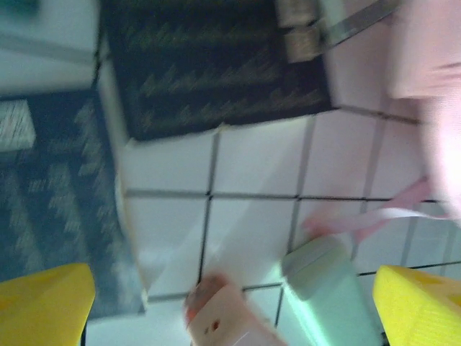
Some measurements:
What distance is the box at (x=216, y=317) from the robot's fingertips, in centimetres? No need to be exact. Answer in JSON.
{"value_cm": 16}
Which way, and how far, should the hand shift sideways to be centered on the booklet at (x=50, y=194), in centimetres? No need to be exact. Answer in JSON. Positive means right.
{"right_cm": -13}
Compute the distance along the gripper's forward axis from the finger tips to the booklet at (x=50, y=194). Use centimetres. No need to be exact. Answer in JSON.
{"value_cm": 10}
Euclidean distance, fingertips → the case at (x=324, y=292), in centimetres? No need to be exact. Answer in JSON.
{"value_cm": 22}
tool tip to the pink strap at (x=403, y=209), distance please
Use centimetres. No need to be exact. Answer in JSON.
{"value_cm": 36}
